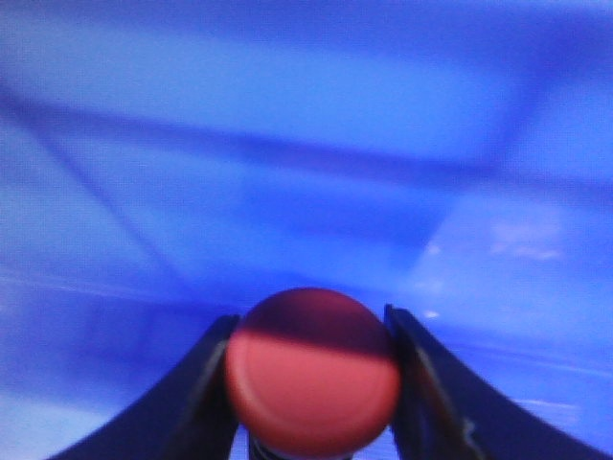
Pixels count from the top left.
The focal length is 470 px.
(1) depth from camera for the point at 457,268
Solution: 12.5 cm
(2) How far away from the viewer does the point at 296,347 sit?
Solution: 9.4 cm
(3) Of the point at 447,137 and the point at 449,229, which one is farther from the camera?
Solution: the point at 449,229
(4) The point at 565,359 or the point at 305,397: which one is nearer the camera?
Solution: the point at 305,397
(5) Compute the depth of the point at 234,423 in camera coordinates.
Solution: 10.2 cm
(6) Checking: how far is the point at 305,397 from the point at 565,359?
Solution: 12.9 cm
